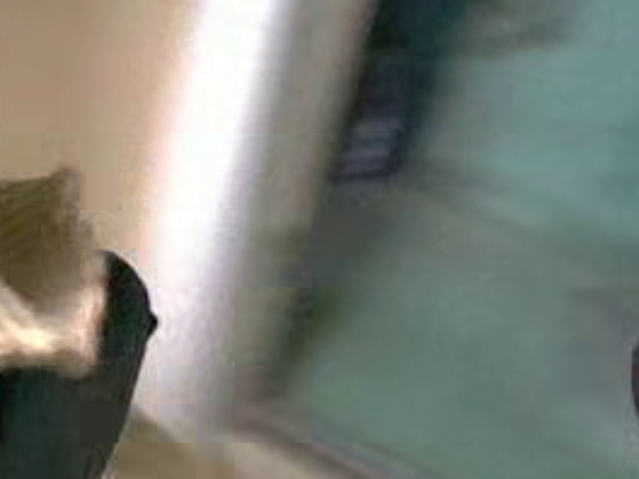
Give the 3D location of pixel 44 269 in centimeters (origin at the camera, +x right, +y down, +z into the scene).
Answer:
(-2.0, 0.2, 7.2)

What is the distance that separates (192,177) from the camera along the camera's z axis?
0.887 m

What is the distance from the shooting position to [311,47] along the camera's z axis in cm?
85.6

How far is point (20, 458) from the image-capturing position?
0.069m

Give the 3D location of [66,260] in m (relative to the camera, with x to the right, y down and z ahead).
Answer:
(-0.019, 0.002, 0.074)

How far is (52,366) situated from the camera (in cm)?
6.9

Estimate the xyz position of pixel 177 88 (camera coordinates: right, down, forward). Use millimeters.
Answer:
(-124, -133, 857)

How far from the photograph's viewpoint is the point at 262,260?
99.4 centimetres

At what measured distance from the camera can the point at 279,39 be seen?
81.1cm

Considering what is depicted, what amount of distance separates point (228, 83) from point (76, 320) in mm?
775

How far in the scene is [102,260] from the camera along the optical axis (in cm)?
7.9

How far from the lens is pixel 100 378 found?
0.246ft

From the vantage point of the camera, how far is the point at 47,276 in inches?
2.83
